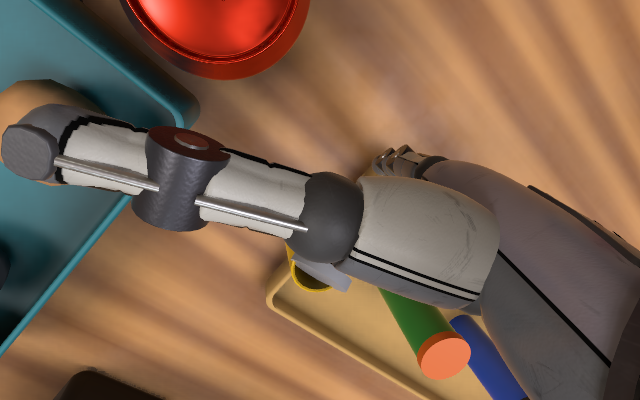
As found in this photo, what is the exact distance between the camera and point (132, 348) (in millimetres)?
251

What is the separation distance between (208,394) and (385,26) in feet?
0.96

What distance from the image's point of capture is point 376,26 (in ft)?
0.67

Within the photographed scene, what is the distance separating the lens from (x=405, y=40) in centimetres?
21.0

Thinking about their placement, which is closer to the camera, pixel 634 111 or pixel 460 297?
pixel 460 297

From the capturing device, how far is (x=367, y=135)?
227 mm

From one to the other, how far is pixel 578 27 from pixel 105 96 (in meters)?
0.29

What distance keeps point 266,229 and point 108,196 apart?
18.0 cm

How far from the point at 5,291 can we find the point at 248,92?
0.629 feet

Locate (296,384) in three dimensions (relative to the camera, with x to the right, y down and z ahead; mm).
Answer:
(-19, 152, 292)

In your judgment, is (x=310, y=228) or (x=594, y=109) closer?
(x=310, y=228)

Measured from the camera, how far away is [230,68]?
0.402 ft

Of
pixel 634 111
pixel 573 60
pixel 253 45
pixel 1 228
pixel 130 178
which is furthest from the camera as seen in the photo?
pixel 634 111

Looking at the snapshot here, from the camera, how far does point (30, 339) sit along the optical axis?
0.770 feet

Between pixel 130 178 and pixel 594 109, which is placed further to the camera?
pixel 594 109

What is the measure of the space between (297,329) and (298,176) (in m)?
0.23

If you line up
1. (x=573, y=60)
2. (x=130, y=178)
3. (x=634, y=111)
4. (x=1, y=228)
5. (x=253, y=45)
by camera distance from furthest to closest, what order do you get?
(x=634, y=111), (x=573, y=60), (x=1, y=228), (x=253, y=45), (x=130, y=178)

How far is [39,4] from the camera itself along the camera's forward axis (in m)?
0.12

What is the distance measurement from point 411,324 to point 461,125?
0.434 ft

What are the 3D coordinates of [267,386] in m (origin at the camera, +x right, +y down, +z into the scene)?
(-0.043, 0.151, 0.287)

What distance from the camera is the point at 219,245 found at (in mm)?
235

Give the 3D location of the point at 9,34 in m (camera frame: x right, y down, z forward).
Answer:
(-0.150, -0.080, 0.171)

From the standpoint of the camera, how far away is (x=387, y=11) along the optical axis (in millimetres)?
202
